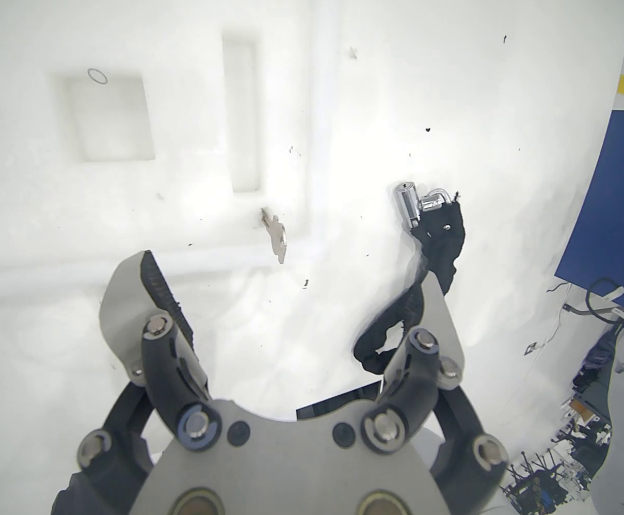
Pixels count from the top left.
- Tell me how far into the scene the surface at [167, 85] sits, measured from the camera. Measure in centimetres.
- approximately 13.3 cm
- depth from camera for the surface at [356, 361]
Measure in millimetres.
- approximately 357 mm
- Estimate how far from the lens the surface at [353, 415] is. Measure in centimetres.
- approximately 6.4 cm
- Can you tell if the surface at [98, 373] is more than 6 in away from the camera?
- yes
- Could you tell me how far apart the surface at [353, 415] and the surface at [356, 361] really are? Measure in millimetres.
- approximately 317 mm
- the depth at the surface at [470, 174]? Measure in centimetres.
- approximately 29.5 cm
